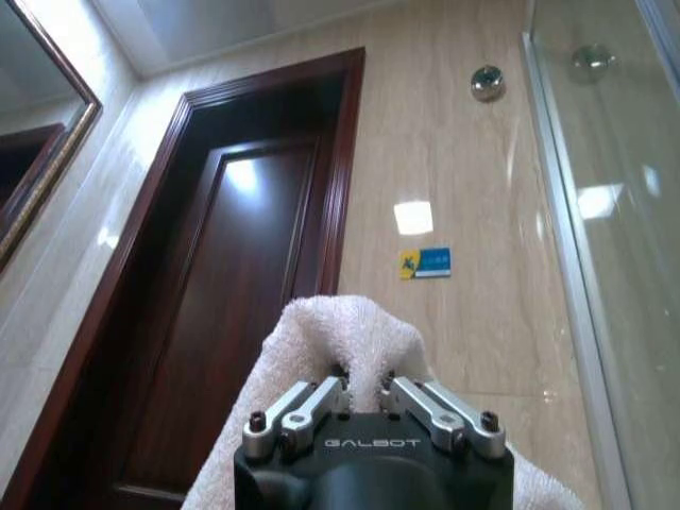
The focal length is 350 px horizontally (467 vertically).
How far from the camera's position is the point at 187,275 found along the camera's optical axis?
1.186 m

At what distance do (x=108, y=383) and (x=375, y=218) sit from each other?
884 mm

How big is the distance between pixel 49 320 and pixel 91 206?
14.91 inches

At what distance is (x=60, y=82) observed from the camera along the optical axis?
1.450 m

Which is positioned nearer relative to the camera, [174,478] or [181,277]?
[174,478]

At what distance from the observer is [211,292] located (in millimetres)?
1121

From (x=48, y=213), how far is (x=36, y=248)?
0.107 m

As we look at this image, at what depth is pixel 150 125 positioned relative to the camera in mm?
1492

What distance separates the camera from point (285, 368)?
0.203m

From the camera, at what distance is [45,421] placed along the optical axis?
92.3cm

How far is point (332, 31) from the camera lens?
1399 mm

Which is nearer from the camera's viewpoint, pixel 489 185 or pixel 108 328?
pixel 489 185

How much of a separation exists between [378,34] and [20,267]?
144.0 cm

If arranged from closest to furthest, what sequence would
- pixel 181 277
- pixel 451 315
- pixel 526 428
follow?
pixel 526 428 → pixel 451 315 → pixel 181 277

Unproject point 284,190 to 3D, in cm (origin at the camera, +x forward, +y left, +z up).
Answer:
(123.4, 20.8, 18.8)

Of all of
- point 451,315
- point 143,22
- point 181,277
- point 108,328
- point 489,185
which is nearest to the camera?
point 451,315

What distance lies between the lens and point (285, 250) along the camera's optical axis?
43.70 inches

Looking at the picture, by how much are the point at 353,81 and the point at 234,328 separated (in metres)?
0.734

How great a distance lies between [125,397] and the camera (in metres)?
1.033

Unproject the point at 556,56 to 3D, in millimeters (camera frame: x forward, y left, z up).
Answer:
(845, -526, 377)

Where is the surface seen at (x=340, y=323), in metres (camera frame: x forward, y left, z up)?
(0.210, 0.001, -0.028)

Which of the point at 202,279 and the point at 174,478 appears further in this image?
the point at 202,279

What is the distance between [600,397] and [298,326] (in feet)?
2.035
